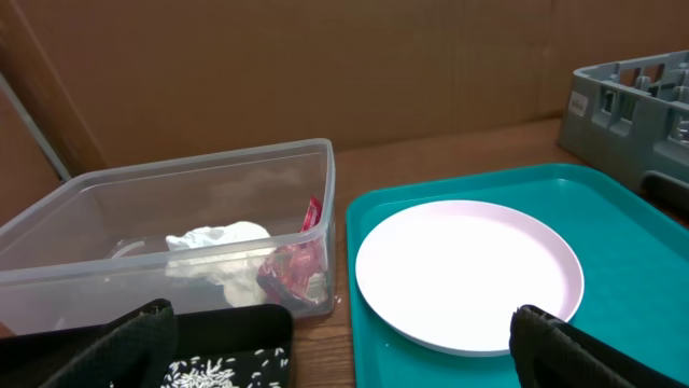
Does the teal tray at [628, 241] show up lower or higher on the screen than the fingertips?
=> Higher.
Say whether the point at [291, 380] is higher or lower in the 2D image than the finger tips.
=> Lower.
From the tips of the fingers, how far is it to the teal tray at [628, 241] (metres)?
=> Roughly 0.352 metres.
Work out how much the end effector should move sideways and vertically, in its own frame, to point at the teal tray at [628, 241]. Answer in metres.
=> 0.265 metres right, 0.110 metres down.
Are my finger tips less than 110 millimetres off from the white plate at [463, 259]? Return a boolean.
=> False
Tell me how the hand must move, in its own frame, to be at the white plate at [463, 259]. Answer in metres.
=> 0.112 metres right, 0.129 metres down, 0.201 metres forward.
